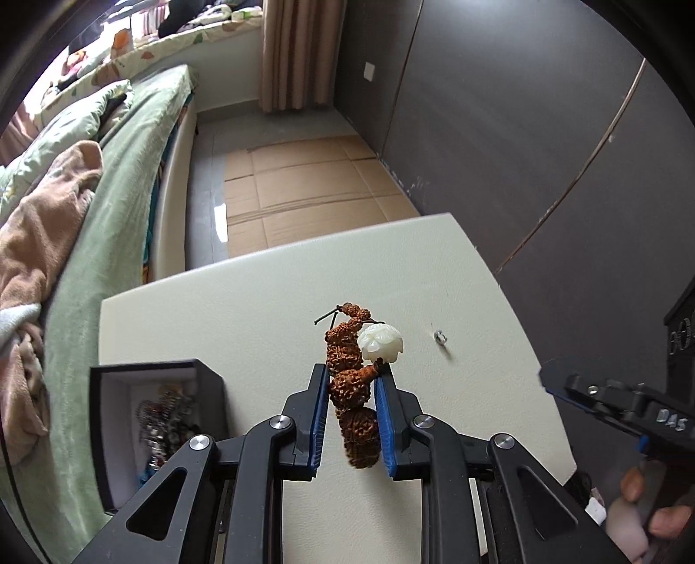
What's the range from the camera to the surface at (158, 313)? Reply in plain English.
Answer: The scene depth at the surface at (158, 313) is 21.0cm.
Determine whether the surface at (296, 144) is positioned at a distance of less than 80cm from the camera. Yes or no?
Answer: No
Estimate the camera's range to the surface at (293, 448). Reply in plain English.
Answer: Measured from the camera, the surface at (293, 448) is 7.2cm away.
